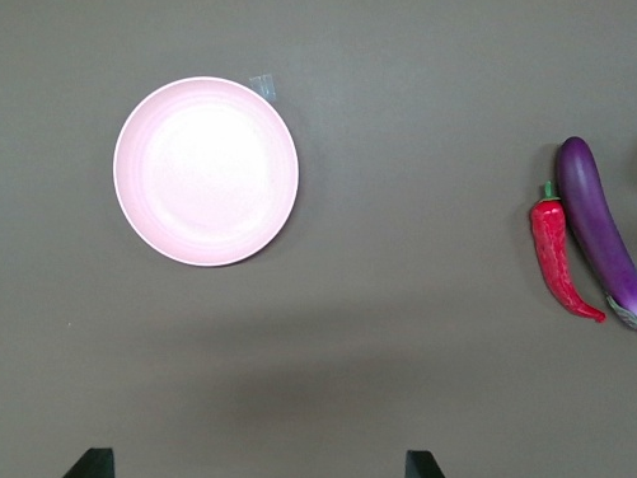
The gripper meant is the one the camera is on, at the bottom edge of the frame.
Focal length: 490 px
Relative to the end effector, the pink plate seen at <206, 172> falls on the left.
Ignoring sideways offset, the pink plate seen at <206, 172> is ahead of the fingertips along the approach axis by 386 mm.
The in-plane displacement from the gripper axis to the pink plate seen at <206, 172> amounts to 84 mm to the left and 141 mm up.
